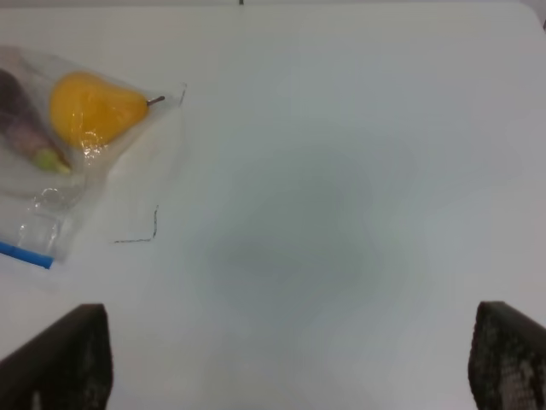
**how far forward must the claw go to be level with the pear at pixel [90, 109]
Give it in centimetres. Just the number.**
40.1

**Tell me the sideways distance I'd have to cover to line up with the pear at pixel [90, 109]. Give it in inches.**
left 6.6

